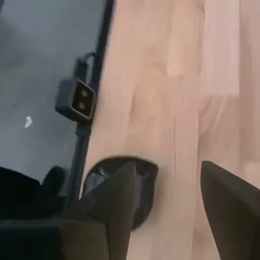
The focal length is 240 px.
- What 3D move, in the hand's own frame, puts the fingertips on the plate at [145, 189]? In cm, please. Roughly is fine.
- left: 1 centimeter, down: 9 centimeters, forward: 12 centimeters
